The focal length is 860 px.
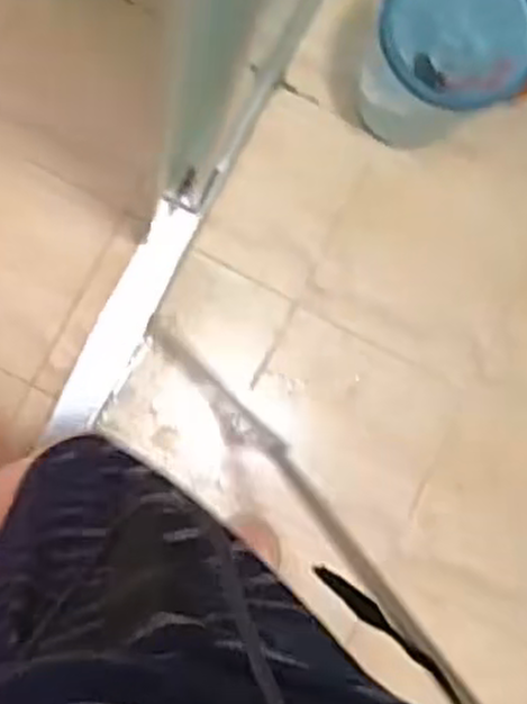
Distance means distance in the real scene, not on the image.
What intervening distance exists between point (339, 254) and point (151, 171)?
32.4 centimetres

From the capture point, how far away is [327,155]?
135.0cm

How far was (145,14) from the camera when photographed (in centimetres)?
133.8

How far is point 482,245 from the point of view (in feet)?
4.545

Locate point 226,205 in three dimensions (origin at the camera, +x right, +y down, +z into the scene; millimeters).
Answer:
(-58, -226, 1313)

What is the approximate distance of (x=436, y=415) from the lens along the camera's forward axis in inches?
54.51

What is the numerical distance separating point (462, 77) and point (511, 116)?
0.119 m

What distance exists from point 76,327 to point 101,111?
0.346 metres

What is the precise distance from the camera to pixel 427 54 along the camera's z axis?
1317 millimetres

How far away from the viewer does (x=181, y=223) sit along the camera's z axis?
1.291 m

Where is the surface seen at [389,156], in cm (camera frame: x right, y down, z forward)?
(19.7, -30.9, 136.8)

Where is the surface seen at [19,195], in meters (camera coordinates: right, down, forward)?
(-0.384, -0.247, 1.319)

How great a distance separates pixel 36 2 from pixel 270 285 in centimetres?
58.3

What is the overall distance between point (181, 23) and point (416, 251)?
0.518 metres

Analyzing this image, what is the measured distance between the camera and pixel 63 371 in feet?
4.180

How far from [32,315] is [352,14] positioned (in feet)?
2.345

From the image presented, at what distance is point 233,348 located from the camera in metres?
1.338

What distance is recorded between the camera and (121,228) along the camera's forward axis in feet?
4.339
